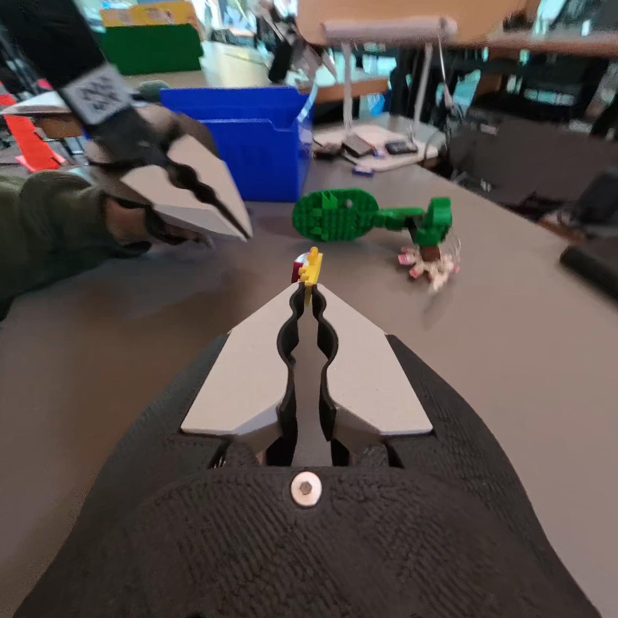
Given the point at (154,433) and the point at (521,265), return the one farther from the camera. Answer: the point at (521,265)
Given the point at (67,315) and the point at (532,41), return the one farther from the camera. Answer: the point at (532,41)
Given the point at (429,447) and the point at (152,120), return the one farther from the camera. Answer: the point at (152,120)
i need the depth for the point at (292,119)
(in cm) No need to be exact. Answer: 47 centimeters
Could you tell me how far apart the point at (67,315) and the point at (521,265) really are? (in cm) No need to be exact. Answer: 46 centimeters
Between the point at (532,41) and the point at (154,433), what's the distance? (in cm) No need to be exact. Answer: 197 centimeters
